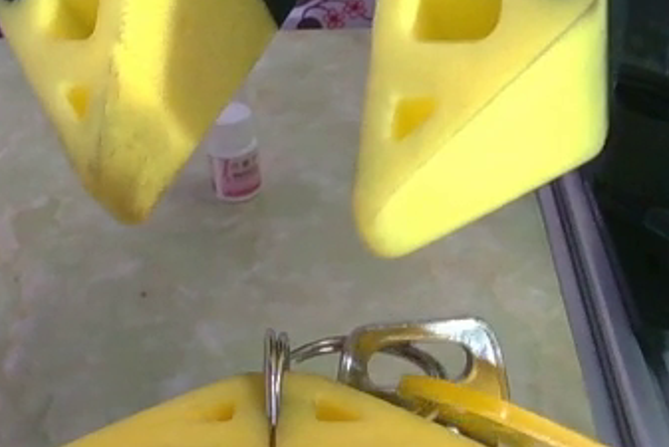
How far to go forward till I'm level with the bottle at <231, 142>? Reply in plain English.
About 309 mm.

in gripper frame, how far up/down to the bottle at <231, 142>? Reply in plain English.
Go 153 mm down.

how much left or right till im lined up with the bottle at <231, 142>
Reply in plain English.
Around 26 mm to the left.

